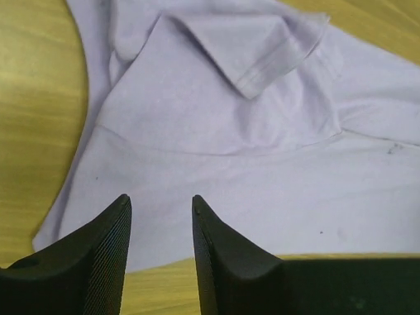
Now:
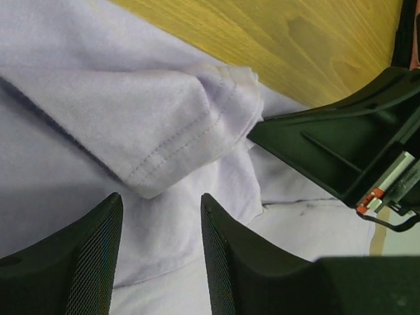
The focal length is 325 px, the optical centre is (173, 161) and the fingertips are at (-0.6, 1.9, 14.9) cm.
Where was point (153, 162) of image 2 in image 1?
[252, 72]
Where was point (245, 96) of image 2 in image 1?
[311, 26]
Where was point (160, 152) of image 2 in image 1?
[257, 66]
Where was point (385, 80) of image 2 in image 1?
out of view
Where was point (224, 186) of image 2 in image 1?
[307, 105]
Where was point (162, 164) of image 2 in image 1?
[258, 74]
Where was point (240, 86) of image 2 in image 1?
[309, 20]
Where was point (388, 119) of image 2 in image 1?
out of view
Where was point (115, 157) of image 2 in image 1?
[229, 68]
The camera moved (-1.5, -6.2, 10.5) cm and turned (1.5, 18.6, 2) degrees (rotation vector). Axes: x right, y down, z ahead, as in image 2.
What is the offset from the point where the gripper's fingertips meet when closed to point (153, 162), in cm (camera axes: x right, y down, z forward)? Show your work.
Match in image 1: (252, 72)
Lens distortion: small
Corrected for the turn = (252, 72) rotated by (-1.5, -18.6, -2) degrees = (142, 82)
Shift in y = 82 - 162 = -80 px
Pixels from centre = 82 - 161 = -79 px
Depth = (focal length * move down - pixels from centre * move ahead) / shift = (325 * (-6.2) - (-79) * 10.5) / (-80) = (-2015 - (-829.5)) / (-80) = -1185.5 / (-80) = 14.8 cm
Right of the camera = (x - centre x) * depth / focal length = (153 - 173) * 14.8 / 325 = -0.9 cm
Down from the camera = (y - centre y) * depth / focal length = (162 - 161) * 14.8 / 325 = 0.0 cm
From the fingertips = (right, down, depth) - fingertips = (-0.9, 0.0, 14.8) - (-0.6, 1.9, 14.9) = (-0.3, -1.9, -0.1) cm
Between the fingers? maybe
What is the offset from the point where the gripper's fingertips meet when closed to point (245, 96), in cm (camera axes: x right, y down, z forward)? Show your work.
Match in image 1: (311, 26)
Lens distortion: small
Corrected for the turn = (311, 26) rotated by (-1.5, -18.6, -2) degrees = (193, 43)
Shift in y = 43 - 96 = -53 px
Pixels from centre = 43 - 161 = -118 px
Depth = (focal length * move down - pixels from centre * move ahead) / shift = (325 * (-6.2) - (-118) * 10.5) / (-53) = (-2015 - (-1239)) / (-53) = -776 / (-53) = 14.6 cm
Right of the camera = (x - centre x) * depth / focal length = (245 - 173) * 14.6 / 325 = 3.2 cm
Down from the camera = (y - centre y) * depth / focal length = (96 - 161) * 14.6 / 325 = -2.9 cm
From the fingertips = (right, down, depth) - fingertips = (3.2, -2.9, 14.6) - (-0.6, 1.9, 14.9) = (3.8, -4.8, -0.3) cm
Between the fingers? no
